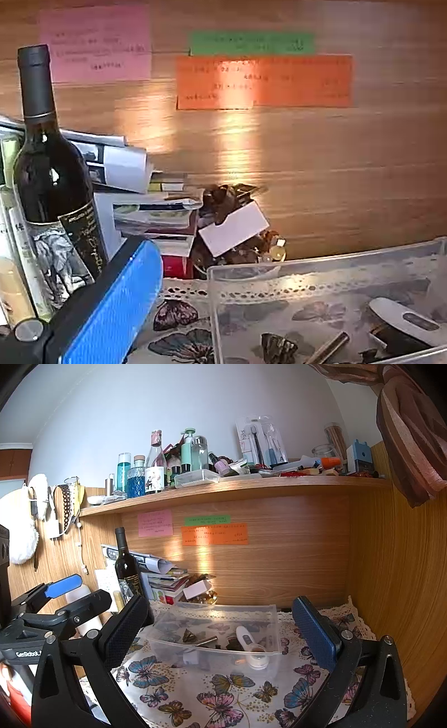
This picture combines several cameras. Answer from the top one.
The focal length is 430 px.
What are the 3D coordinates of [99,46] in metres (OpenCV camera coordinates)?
(-0.151, -0.149, 0.464)

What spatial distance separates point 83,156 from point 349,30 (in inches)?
12.85

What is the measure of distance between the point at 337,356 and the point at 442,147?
0.315 m

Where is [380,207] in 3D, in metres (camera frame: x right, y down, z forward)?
(0.205, 0.037, 0.535)

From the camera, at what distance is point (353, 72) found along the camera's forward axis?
1.557 feet

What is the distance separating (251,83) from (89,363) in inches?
16.96

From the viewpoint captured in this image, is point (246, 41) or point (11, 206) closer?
point (11, 206)

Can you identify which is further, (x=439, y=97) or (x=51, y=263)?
(x=439, y=97)

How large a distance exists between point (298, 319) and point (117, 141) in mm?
252

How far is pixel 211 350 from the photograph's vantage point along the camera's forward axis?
38.8cm

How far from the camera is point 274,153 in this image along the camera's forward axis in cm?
51.1

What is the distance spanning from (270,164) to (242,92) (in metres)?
0.094

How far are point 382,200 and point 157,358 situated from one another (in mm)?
347

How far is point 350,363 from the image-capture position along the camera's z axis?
33.8 cm

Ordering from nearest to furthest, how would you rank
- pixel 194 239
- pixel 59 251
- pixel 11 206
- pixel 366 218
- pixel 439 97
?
pixel 59 251 → pixel 11 206 → pixel 194 239 → pixel 439 97 → pixel 366 218

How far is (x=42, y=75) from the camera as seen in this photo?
0.310 metres

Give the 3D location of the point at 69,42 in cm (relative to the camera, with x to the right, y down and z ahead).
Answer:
(-19.0, -15.3, 46.2)

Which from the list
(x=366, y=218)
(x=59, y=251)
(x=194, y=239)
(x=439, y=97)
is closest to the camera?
(x=59, y=251)

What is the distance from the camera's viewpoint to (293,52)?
0.468 m

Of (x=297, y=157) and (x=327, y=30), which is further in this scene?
(x=297, y=157)

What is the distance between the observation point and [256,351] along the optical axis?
1.267 feet

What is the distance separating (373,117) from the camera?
0.494 m

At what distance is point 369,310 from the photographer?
0.427 meters
